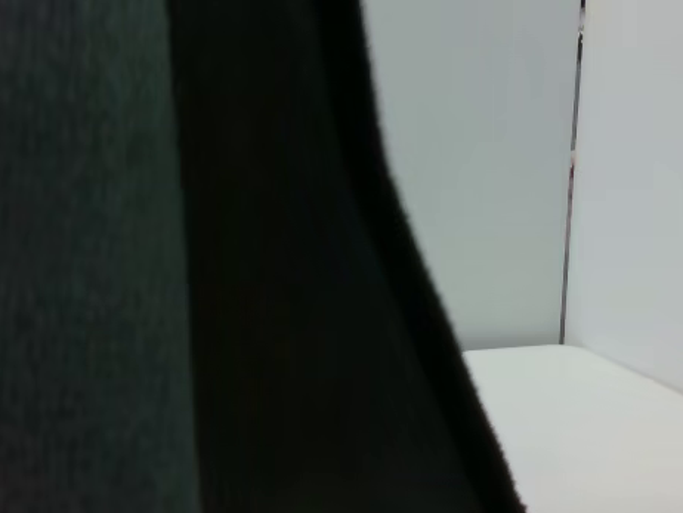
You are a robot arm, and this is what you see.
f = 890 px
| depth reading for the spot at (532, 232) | 79 cm |
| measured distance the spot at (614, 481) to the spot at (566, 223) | 32 cm |
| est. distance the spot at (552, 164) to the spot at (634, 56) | 12 cm |
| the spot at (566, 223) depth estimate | 80 cm |
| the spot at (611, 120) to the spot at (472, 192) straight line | 13 cm |
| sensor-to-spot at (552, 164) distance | 78 cm |
